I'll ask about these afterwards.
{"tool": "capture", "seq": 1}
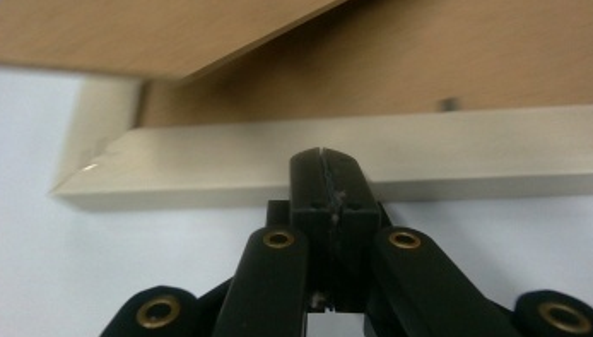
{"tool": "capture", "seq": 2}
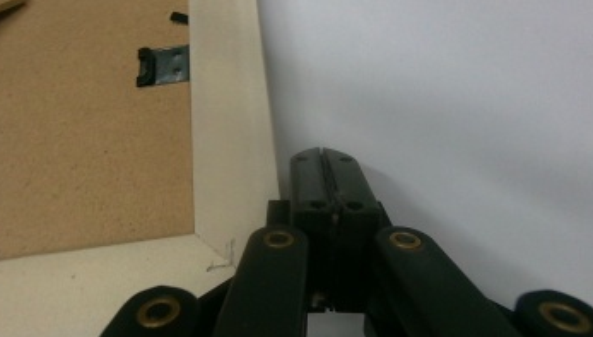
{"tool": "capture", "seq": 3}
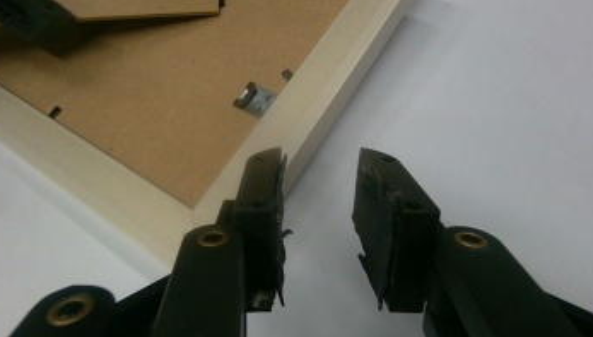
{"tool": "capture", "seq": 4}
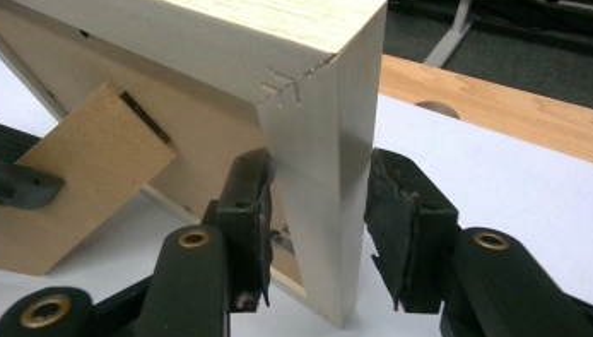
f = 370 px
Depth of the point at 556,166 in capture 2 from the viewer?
Somewhere near 11.8cm.
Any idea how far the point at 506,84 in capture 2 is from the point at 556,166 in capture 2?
About 3.2cm, straight-line.
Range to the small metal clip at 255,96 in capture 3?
17.0cm, roughly.
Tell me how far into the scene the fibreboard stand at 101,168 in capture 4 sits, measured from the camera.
19.8cm or so.
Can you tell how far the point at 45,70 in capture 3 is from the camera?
Depth: 19.5cm.
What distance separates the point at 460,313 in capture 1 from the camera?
Close to 5.3cm.
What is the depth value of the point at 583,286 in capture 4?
Maybe 23.6cm.
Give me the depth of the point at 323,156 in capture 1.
Roughly 10.2cm.
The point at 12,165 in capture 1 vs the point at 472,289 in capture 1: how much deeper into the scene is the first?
Looks like 12.0cm.
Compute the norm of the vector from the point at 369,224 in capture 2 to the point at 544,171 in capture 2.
7.3cm
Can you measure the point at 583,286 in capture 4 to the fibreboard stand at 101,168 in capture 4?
The distance is about 29.5cm.
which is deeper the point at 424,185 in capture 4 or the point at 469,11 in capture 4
That would be the point at 469,11 in capture 4.
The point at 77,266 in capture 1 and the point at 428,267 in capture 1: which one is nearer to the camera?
That would be the point at 428,267 in capture 1.
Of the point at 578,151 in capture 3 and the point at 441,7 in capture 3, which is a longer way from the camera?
It's the point at 441,7 in capture 3.
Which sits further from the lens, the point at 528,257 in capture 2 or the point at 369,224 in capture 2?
The point at 528,257 in capture 2 is deeper.
